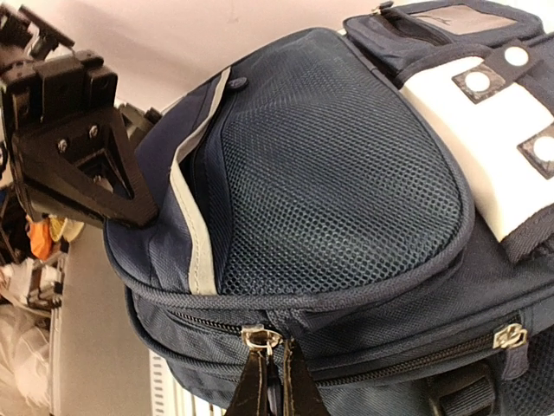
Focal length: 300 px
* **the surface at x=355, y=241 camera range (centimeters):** 8.5
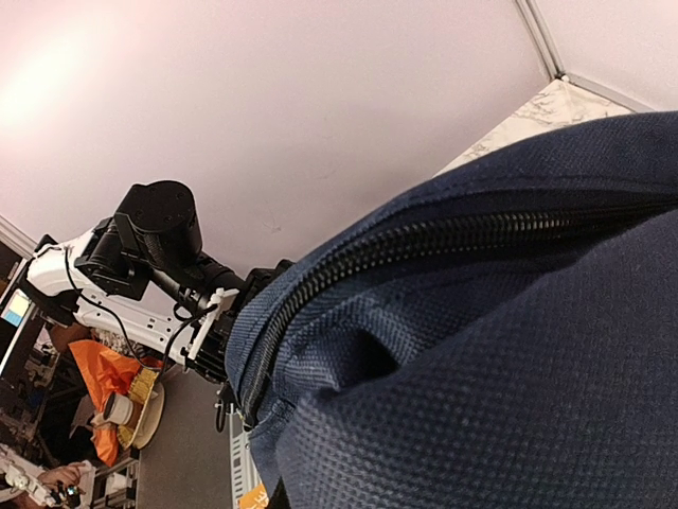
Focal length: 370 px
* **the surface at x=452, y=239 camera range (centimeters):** 7.1
